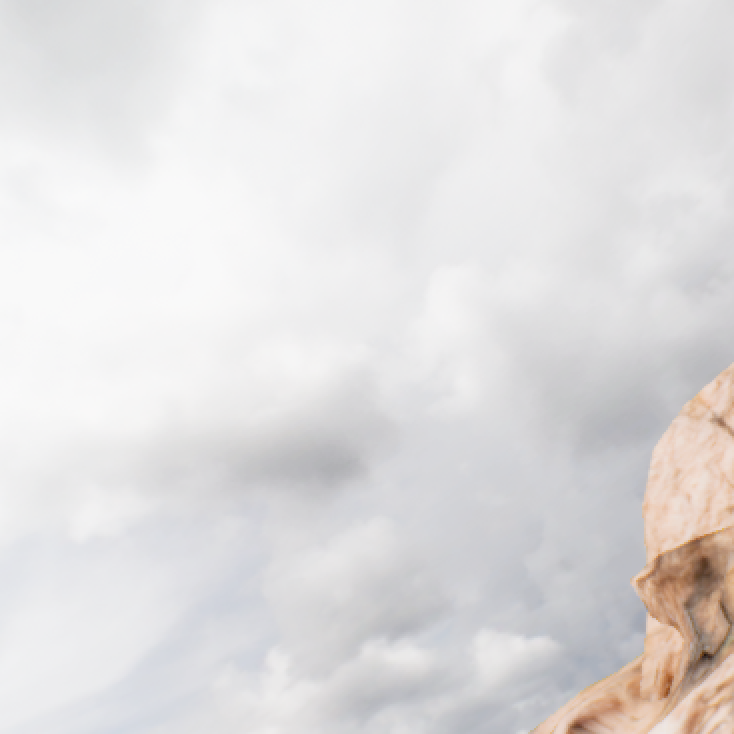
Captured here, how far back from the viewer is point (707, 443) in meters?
37.9

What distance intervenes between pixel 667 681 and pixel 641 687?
226cm

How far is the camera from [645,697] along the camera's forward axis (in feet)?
114

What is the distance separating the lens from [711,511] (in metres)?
35.7

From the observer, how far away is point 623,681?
36.7 m

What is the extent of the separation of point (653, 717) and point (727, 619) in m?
7.62

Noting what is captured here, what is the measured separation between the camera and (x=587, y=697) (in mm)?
38632

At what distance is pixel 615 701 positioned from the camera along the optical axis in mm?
35436

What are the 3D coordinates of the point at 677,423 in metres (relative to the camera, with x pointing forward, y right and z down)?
(41.88, 21.38, 3.77)

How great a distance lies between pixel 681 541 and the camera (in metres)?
37.1

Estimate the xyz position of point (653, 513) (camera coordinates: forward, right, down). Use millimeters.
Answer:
(39816, 18591, 9304)

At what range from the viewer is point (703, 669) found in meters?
28.4

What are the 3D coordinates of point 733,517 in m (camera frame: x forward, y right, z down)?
(34.21, 20.63, 8.33)

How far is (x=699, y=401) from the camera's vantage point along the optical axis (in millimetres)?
40726
